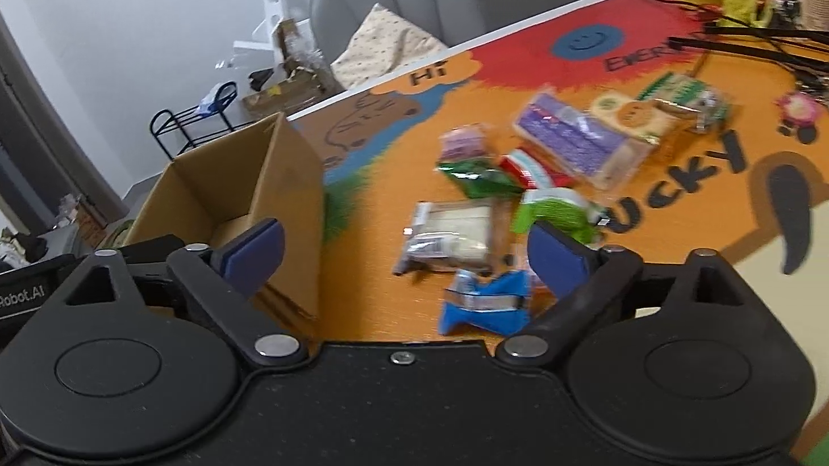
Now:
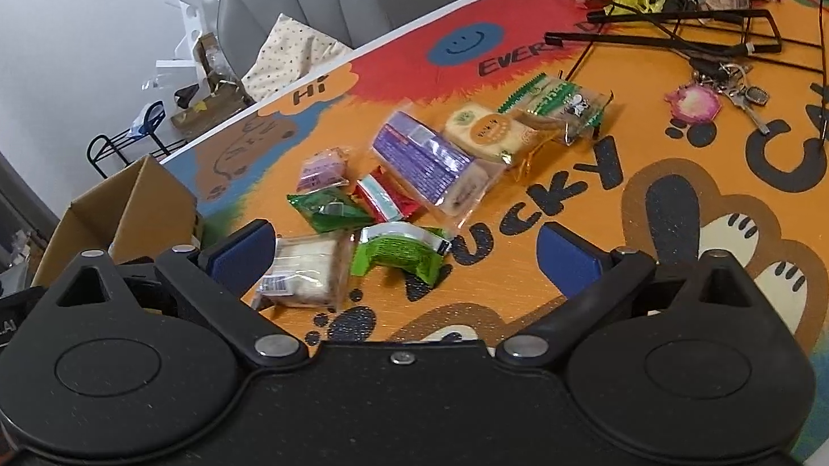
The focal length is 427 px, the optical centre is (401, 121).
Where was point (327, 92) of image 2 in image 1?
[449, 76]
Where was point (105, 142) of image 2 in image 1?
[169, 117]
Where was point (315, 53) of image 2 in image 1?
[408, 45]
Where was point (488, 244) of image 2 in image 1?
[636, 215]
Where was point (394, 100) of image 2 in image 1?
[525, 87]
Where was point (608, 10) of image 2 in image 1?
[719, 22]
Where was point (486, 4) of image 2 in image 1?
[601, 9]
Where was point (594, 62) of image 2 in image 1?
[712, 66]
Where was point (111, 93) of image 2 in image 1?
[181, 69]
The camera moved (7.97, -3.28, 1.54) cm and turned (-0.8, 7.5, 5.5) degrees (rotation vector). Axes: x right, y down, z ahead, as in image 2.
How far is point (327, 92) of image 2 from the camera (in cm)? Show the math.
Same point in image 1: (449, 76)
Lens distortion: small
Corrected for the turn = (449, 76) rotated by (0.8, -7.5, -5.5) degrees = (388, 69)
Disparity in x = 388 − 327 = 61 px
Pixels from centre = 388 − 401 = -13 px
Depth = (focal length × move right − pixels from centre × move ahead) ÷ disparity = (427 × 7.97 − (-13) × 1.54) ÷ 61 = (3403.19 − (-20.02)) ÷ 61 = 3423.21 ÷ 61 = 56.1 cm
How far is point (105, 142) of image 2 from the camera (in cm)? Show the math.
Same point in image 1: (169, 117)
Lens distortion: too large to triangulate
Depth by eye ≈ 212.3 cm
